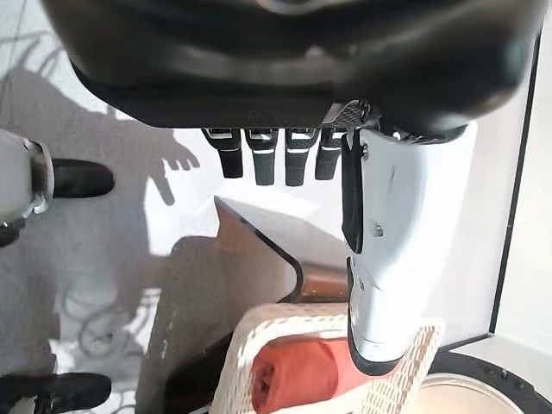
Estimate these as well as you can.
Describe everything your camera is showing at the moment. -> A black and white robot hand with dark fingertips fills much of the upper and middle part of the view. Below it is a cream woven basket with a rolled red item inside, next to a brown, curved object with a dark edge. Strong light casts shadows, including one of fingers, over a pale surface, and other dark-tipped robot parts show at the left.
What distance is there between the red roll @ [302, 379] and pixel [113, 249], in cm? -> The distance is about 44.2 cm.
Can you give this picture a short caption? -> A robot hand hovers beside a pale woven basket holding a rolled red cloth-like item.
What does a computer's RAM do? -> RAM temporarily holds the data and programs a computer is using so that the processor can reach them quickly.
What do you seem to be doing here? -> You seem to be reaching around a basket with something red in it, perhaps to handle what's inside, though the exact task isn't clear.
